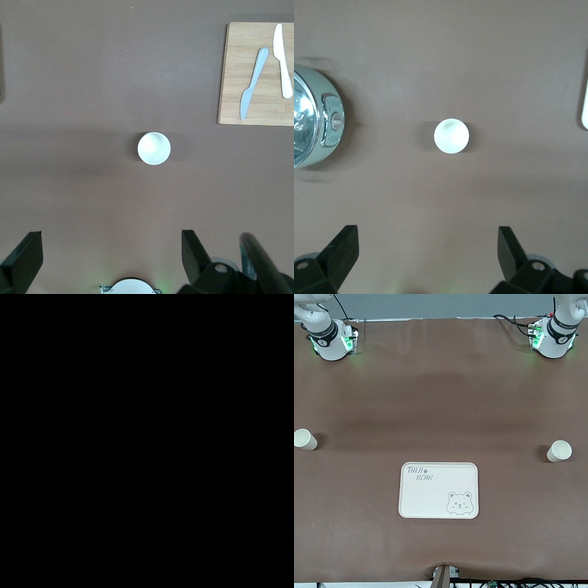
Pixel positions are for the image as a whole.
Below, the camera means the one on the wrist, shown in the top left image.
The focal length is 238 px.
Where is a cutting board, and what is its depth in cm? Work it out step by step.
Location: (269, 73)
Opposite edges: (269, 125), (271, 22)
Span in the image = √((271 - 269)² + (125 - 22)²) = 103 px
Physical span ≈ 24.3 cm
Distance = focal length × physical span / span in the image = 238 × 24.3 / 103 = 56.1 cm
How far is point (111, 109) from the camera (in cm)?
61.1
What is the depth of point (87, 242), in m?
0.696
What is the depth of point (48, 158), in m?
0.643
